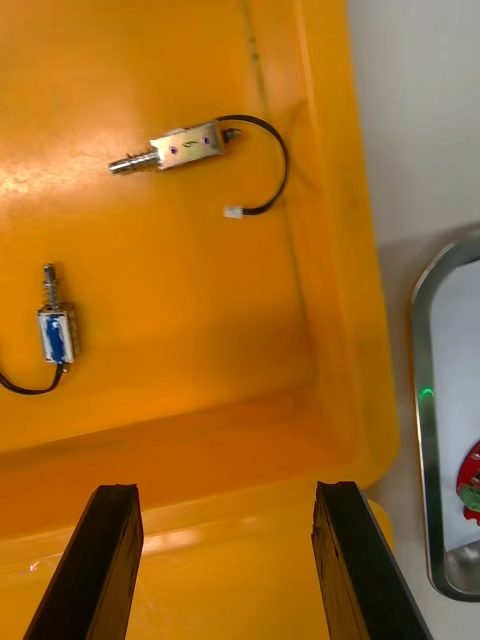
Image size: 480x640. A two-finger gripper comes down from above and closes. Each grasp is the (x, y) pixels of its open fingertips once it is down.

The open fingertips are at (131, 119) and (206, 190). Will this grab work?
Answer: Yes

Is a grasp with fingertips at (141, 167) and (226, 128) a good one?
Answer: No

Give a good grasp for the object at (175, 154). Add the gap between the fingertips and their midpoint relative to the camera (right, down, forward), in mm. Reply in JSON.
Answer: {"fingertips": [[154, 111], [180, 191]], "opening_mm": 37, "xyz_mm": [-30, -75, 186]}

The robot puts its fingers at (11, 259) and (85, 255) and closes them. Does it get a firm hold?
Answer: No

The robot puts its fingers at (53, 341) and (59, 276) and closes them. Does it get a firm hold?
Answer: No

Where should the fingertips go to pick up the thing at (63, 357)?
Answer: [[22, 315], [93, 312]]

